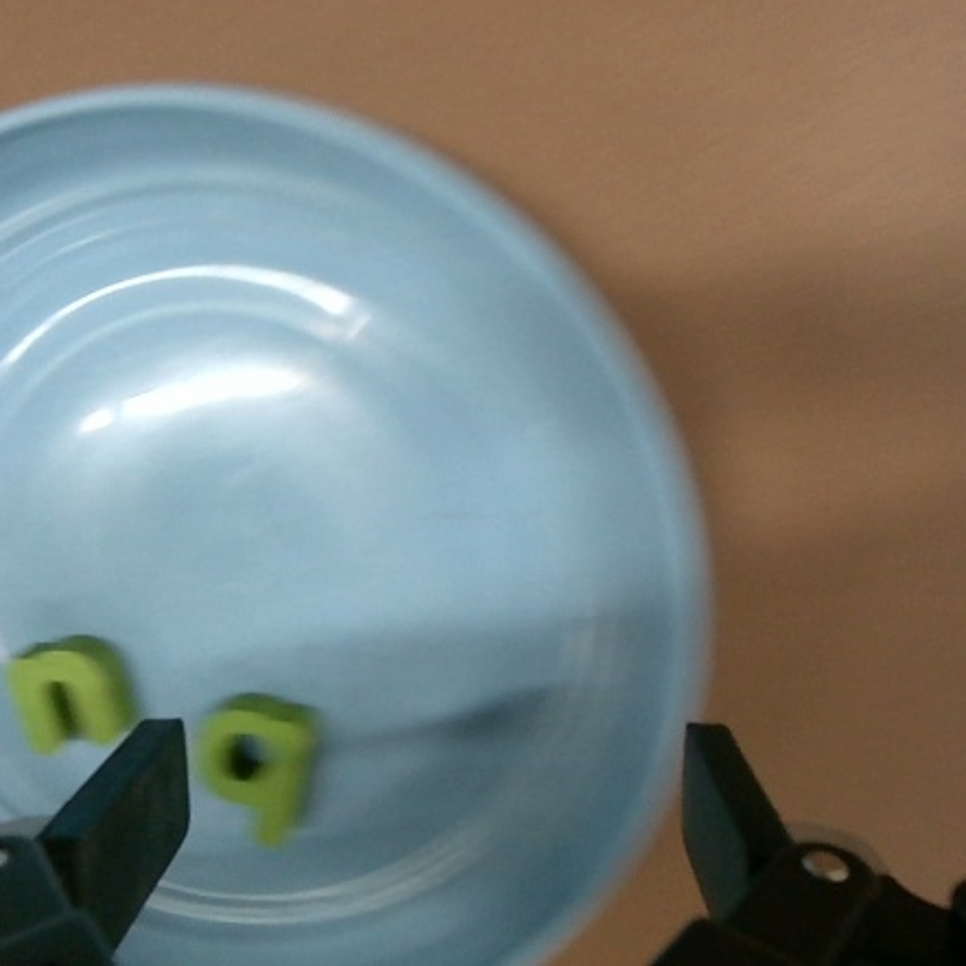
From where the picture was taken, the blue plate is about 0.179 m away.
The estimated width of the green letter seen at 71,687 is 0.025 m.
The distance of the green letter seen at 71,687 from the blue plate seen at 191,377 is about 0.073 m.
